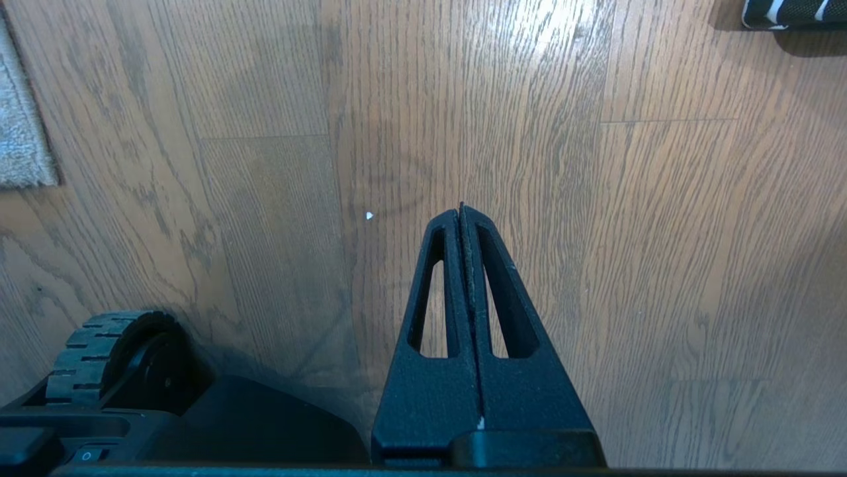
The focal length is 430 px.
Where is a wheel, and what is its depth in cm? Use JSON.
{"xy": [101, 346], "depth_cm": 39.0}
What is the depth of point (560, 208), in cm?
43.0
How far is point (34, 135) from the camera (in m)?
0.40
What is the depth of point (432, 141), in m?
0.40
